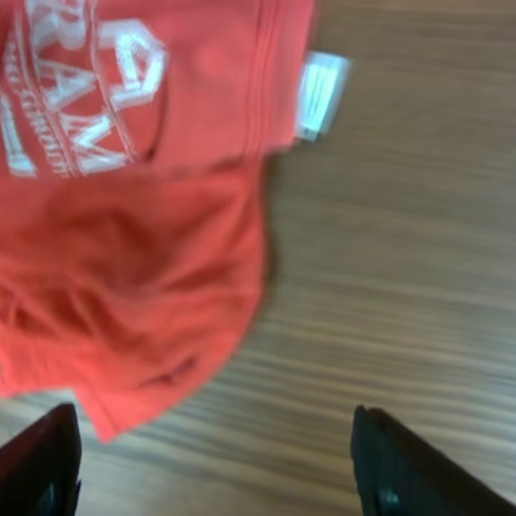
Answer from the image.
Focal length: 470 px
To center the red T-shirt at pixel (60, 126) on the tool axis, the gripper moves 8.5 cm left and 3.3 cm up.
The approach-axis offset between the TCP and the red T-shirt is 17.0 cm.
